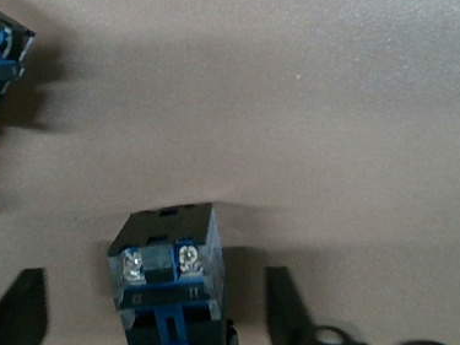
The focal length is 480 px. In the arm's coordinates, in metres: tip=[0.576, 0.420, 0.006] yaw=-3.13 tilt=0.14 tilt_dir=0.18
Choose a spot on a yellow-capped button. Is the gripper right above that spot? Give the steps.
Yellow-capped button: pixel (173, 294)
Spot straight below the gripper: (155, 284)
Error right in the picture: about 0.010 m
Error up in the picture: about 0.011 m, after correcting for the viewing angle (in raw pixels, the point is below the landing spot)
Picture right, in the arm's axes = (cos(yaw), sin(yaw)) = (cos(-3.13), sin(-3.13)) = (-1.000, -0.012)
Picture up, in the arm's axes = (-sin(yaw), cos(yaw)) = (0.012, -1.000)
Move = error right * picture right + error up * picture up = 0.010 * (-1.000, -0.012) + 0.011 * (0.012, -1.000) = (-0.010, -0.011) m
New position = tip + move = (0.576, 0.420) + (-0.010, -0.011) = (0.566, 0.409) m
Distance to move = sqrt((-0.010)^2 + (-0.011)^2) = 0.015 m
Lined up (within 0.02 m)? 0.015 < 0.02, so yes
